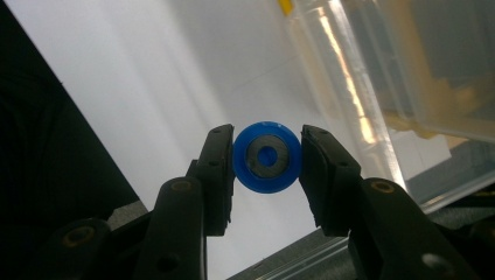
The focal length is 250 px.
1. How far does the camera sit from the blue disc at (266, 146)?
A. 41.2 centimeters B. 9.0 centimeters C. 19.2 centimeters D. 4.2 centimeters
B
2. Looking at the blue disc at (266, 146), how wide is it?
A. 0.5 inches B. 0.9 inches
B
